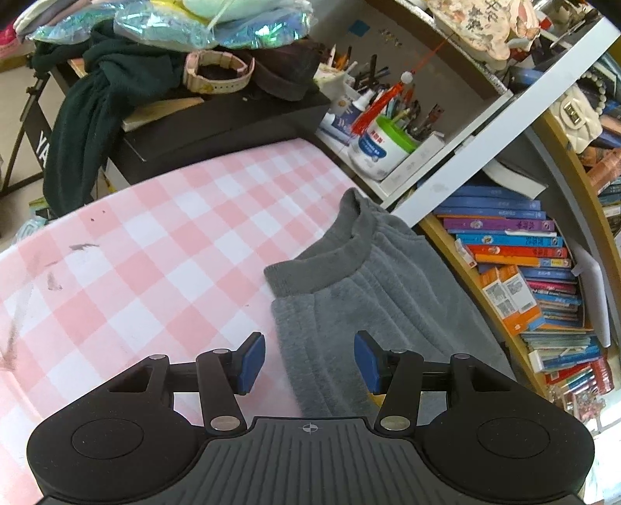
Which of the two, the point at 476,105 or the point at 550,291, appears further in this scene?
the point at 476,105

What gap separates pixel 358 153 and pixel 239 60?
26.8 centimetres

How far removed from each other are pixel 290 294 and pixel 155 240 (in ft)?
0.374

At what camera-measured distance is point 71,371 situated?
0.348 feet

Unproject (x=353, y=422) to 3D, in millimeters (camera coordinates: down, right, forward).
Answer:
(39, 10, 59)

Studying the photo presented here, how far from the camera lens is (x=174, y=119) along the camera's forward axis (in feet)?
0.813

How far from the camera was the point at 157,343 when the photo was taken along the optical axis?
0.149 meters

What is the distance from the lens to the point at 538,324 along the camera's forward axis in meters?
0.445

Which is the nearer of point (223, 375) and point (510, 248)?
point (223, 375)

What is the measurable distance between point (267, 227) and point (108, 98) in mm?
196

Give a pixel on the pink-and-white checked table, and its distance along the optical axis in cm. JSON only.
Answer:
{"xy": [163, 241], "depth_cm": 19.2}

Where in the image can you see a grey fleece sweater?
[373,287]

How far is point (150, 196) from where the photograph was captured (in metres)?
0.205

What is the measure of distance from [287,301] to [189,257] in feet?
0.273

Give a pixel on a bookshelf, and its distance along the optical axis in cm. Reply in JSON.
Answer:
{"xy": [524, 272], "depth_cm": 47.2}

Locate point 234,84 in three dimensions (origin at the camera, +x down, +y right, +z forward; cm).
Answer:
(-20.2, -9.0, 30.0)

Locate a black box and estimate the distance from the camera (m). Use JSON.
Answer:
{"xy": [218, 124], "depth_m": 0.272}

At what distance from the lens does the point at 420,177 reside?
18.87 inches

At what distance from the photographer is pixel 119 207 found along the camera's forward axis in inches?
7.11

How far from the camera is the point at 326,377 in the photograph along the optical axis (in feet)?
0.657

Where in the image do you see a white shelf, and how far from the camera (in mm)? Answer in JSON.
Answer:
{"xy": [458, 155], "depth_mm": 375}

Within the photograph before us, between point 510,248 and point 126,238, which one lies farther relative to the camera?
point 510,248
